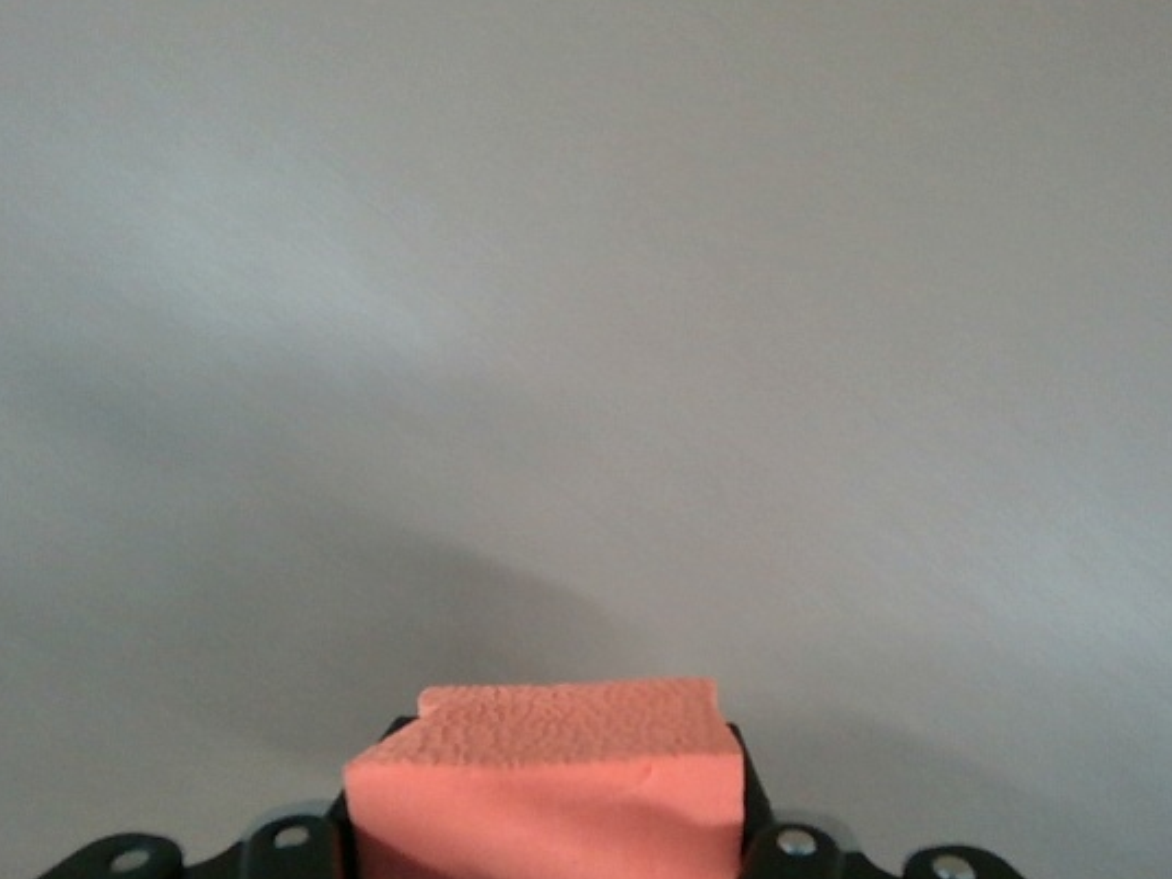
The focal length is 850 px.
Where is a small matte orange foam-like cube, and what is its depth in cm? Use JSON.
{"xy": [547, 827], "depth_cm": 11.8}
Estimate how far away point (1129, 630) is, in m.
0.245
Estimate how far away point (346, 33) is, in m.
0.270
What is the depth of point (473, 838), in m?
0.118
